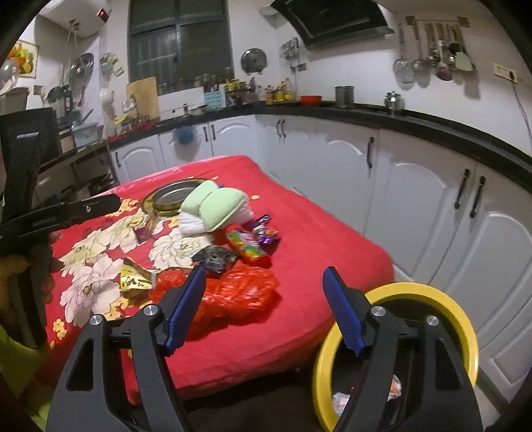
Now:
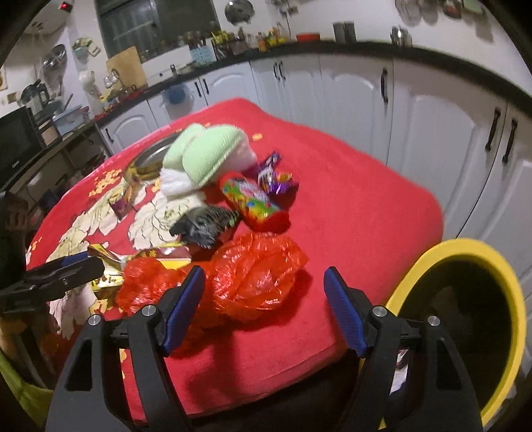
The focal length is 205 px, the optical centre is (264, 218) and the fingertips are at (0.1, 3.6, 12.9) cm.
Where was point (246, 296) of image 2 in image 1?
[240, 299]
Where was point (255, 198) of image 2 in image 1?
[250, 245]
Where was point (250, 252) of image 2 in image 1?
[245, 276]
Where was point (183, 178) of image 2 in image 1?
[197, 222]
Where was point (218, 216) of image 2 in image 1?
[225, 253]
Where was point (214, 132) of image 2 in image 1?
[225, 191]
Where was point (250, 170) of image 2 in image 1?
[248, 224]
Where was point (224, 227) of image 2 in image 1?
[228, 260]
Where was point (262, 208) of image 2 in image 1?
[254, 252]
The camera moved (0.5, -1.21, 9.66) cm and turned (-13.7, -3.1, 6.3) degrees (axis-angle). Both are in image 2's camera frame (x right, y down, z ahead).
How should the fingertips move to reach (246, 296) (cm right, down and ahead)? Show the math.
Match in image 1: (240, 299)
Lens distortion: too large to triangulate
Estimated depth ≈ 11.9 cm
Right of the camera ≈ -1.1 cm
Down from the camera ≈ 4.8 cm
Offset = (right, down, depth) − fingertips = (-1.1, 4.8, 11.9) − (0.1, 3.6, 12.9) = (-1.2, 1.2, -1.0) cm
If I closed now, would that point be between the fingertips? yes
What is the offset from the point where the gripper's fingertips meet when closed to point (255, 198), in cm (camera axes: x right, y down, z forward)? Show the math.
Match in image 1: (250, 245)
Lens distortion: small
With the camera's turn undone = (250, 245) rotated by (13.7, 3.1, -6.3) degrees = (262, 197)
Disparity in x = 262 − 255 = 7 px, too small to triangulate
Estimated depth ≈ 19.0 cm
Right of the camera = (x − centre x) × depth / focal length = (255 − 264) × 19.0 / 205 = -0.8 cm
Down from the camera = (y − centre y) × depth / focal length = (198 − 218) × 19.0 / 205 = -1.9 cm
Offset = (right, down, depth) − fingertips = (-0.8, -1.9, 19.0) − (0.1, 3.6, 12.9) = (-0.9, -5.5, 6.1) cm
If I closed now, would that point be between the fingertips? no
